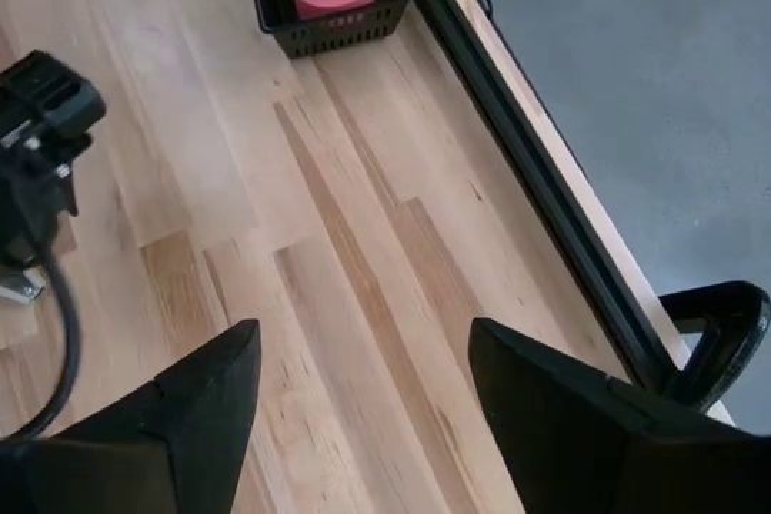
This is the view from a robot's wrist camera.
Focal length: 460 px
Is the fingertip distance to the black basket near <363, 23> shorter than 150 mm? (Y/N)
N.
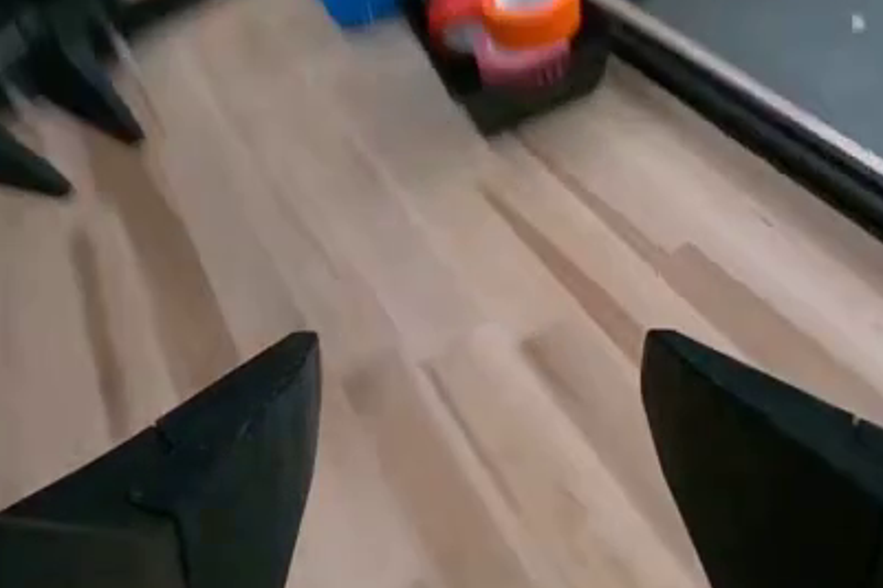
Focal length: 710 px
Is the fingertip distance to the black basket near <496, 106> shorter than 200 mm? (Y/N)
N.
